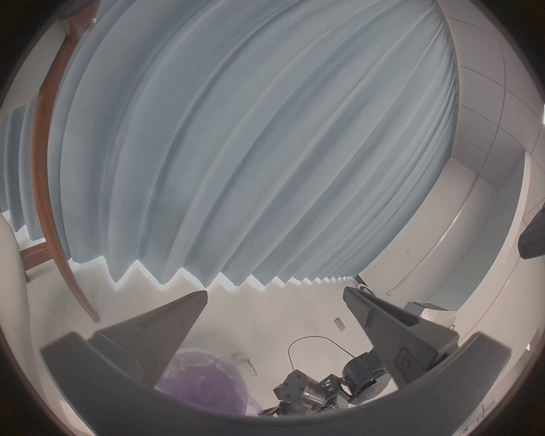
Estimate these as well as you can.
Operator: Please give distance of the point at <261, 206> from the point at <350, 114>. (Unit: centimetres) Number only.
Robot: 48
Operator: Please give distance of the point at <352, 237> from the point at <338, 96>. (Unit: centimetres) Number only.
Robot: 97
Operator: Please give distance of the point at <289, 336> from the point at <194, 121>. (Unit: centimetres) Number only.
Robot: 101
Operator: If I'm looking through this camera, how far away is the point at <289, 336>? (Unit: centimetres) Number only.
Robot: 68
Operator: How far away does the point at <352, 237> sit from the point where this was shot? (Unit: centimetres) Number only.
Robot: 105
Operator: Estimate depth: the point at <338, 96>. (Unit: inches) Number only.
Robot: 13
